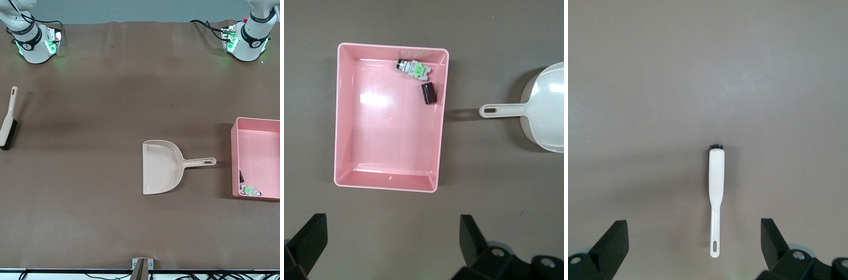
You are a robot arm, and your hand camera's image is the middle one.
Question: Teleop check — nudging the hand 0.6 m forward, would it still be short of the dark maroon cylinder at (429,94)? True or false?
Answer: false

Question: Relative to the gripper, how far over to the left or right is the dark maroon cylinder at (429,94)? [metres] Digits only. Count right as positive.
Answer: 0.063

